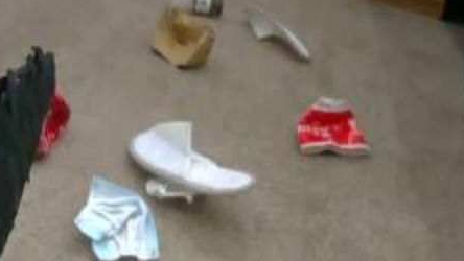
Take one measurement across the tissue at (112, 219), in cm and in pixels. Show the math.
Real size ~ 12.0 cm
Opposite edges: (74, 219), (156, 219)
Apparent size = 156 - 74 = 82 px
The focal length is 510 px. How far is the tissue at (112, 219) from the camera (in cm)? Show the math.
Distance = focal length * real size / apparent size = 510 * 12.0 / 82 = 74.6 cm
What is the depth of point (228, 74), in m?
1.288
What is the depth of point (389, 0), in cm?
212.3
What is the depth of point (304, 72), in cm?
138.5
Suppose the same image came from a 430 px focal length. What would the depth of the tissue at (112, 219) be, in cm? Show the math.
Distance = focal length * real size / apparent size = 430 * 12.0 / 82 = 62.9 cm
